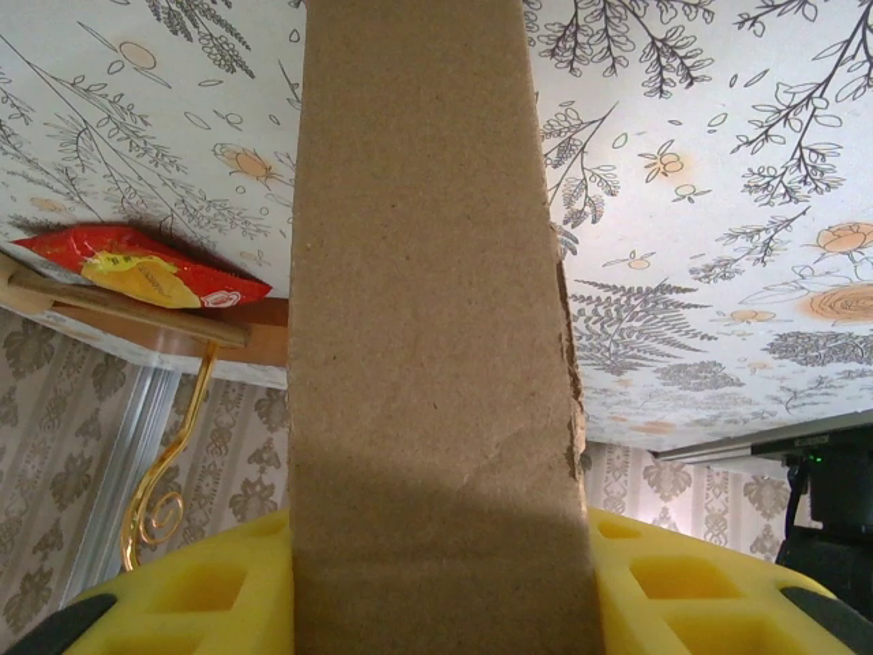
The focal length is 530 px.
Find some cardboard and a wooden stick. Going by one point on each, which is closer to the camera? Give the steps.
Cardboard: at (441, 539), depth ≈ 6.8 cm
Wooden stick: at (96, 299), depth ≈ 32.7 cm
Compare the depths: 6.8 < 32.7
Closer: cardboard
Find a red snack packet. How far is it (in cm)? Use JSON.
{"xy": [126, 262], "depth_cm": 27.7}
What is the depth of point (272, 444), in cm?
76.1
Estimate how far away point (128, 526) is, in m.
0.334
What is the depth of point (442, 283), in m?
0.075
